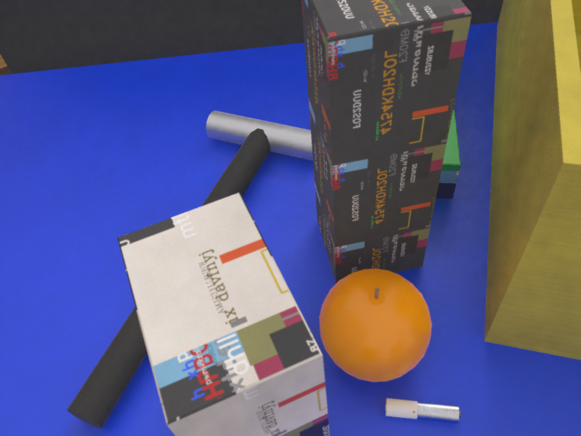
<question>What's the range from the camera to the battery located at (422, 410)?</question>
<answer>31.8 centimeters</answer>
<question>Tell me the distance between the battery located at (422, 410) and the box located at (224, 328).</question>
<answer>17.0 centimeters</answer>
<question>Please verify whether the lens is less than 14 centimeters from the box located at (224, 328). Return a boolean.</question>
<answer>False</answer>
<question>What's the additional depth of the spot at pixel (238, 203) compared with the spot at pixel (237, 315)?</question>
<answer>3.9 centimeters</answer>
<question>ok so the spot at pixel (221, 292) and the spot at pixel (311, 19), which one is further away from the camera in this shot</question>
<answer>The spot at pixel (311, 19)</answer>
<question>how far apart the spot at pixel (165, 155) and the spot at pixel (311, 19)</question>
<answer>27.5 centimeters</answer>
